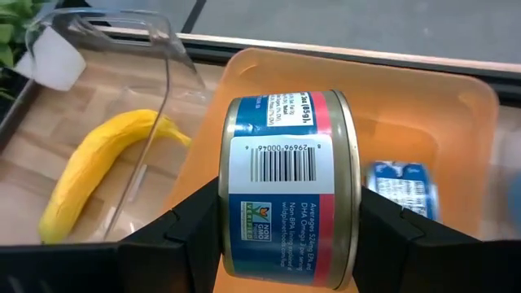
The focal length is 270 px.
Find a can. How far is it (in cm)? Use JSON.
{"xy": [284, 191], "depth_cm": 8.1}
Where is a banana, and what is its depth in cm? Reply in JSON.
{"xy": [89, 170], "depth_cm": 26.8}
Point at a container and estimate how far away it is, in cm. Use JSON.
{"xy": [122, 66], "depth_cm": 35.4}
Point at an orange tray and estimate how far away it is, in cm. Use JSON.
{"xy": [456, 129], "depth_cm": 19.0}
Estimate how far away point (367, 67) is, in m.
0.201
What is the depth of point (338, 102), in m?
0.095
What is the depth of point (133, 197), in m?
0.279
